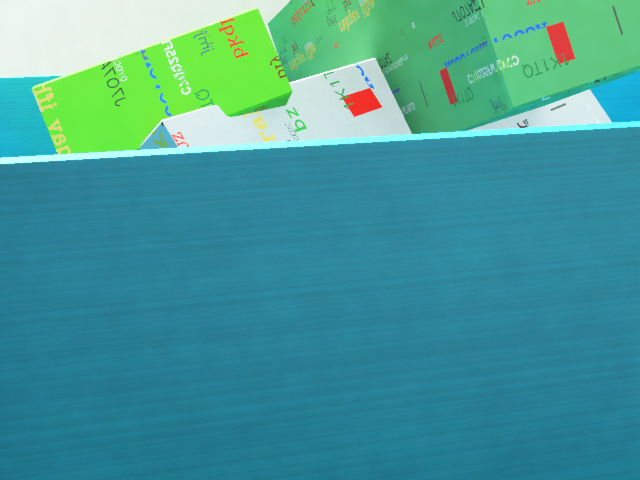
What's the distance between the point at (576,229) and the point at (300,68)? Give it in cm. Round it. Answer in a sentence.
The distance of the point at (576,229) from the point at (300,68) is about 22 centimetres.
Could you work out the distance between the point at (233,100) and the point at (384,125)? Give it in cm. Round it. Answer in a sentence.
The Euclidean distance from the point at (233,100) to the point at (384,125) measures 6 centimetres.
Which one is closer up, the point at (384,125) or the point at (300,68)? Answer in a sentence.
Comparing the point at (384,125) and the point at (300,68), the smaller distance from the camera belongs to the point at (384,125).
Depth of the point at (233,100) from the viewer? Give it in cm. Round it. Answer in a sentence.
The point at (233,100) appears at a camera distance of 34 centimetres.
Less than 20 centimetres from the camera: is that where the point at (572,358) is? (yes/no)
No.
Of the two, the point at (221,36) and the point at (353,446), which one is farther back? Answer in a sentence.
Comparing the point at (221,36) with the point at (353,446), the object at greater depth is the point at (221,36).
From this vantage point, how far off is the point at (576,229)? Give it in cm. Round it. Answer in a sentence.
Relative to the camera, the point at (576,229) sits at a depth of 28 centimetres.
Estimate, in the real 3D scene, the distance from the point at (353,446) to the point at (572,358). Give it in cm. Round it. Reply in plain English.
Straight-line distance, the point at (353,446) to the point at (572,358): 6 centimetres.
